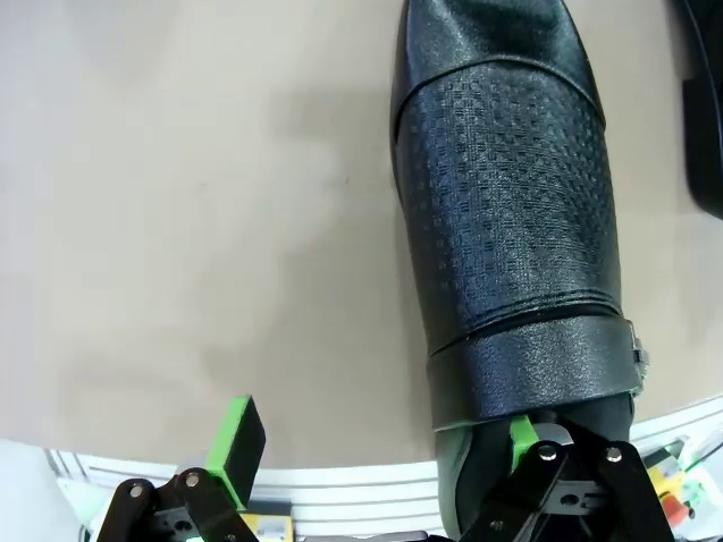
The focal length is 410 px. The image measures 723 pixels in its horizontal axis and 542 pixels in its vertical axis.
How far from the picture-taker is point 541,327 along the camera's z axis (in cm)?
10.0

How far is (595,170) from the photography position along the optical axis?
0.392 ft

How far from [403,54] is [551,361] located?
0.359 ft

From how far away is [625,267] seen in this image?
18.1 cm

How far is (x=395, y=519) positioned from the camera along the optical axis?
0.41m

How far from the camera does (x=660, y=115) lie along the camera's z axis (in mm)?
157

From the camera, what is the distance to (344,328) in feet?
0.60

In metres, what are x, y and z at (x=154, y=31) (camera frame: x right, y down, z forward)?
(-0.087, -0.102, 0.138)

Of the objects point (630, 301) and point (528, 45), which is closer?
point (528, 45)

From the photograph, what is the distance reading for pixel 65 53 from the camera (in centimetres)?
13.6

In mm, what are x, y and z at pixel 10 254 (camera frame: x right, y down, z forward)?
(-187, -10, 163)

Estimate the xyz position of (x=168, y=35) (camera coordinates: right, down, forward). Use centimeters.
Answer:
(-8.1, -9.9, 14.0)

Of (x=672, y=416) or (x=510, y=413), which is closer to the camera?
(x=510, y=413)

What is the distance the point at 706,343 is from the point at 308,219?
0.26m

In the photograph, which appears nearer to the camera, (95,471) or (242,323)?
(242,323)

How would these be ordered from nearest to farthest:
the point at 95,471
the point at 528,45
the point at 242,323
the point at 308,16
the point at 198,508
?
the point at 198,508 → the point at 528,45 → the point at 308,16 → the point at 242,323 → the point at 95,471

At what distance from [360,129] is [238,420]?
0.12m

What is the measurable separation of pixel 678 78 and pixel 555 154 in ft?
0.42

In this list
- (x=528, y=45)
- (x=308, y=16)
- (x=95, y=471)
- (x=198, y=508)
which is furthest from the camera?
(x=95, y=471)

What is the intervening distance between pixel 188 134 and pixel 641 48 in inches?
8.41

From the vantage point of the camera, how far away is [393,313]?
0.595 ft

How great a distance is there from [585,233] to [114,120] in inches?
7.35

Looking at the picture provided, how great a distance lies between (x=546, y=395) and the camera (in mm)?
96
